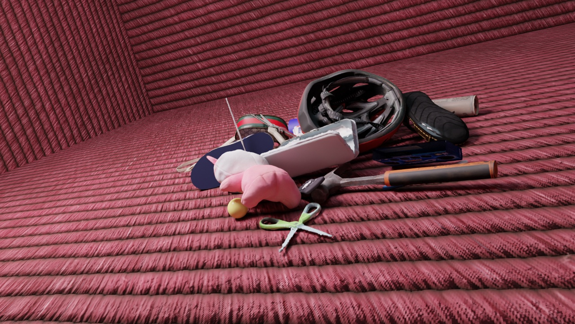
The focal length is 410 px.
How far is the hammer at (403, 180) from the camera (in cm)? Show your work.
Edge pixels: (314, 189), (497, 163)
Physical span across the view ≈ 33.9 cm
Span in the image = sqrt((497 - 314)^2 + (189 - 163)^2) = 185 px
Distance = focal length * physical span / span in the image = 410 * 33.9 / 185 = 75.1 cm
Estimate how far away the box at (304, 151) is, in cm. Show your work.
Edge pixels: (260, 155), (355, 121)
Physical span across the view ≈ 21.4 cm
Span in the image = sqrt((355 - 260)^2 + (155 - 121)^2) = 101 px
Distance = focal length * physical span / span in the image = 410 * 21.4 / 101 = 86.9 cm
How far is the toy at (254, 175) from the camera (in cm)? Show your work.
Edge pixels: (210, 156), (293, 208)
Physical span across the view ≈ 19.8 cm
Span in the image = sqrt((293 - 210)^2 + (208 - 156)^2) = 98 px
Distance = focal length * physical span / span in the image = 410 * 19.8 / 98 = 82.8 cm
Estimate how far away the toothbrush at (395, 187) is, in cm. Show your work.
Edge pixels: (382, 189), (467, 161)
Physical span across the view ≈ 16.8 cm
Span in the image = sqrt((467 - 382)^2 + (189 - 161)^2) = 89 px
Distance = focal length * physical span / span in the image = 410 * 16.8 / 89 = 77.4 cm
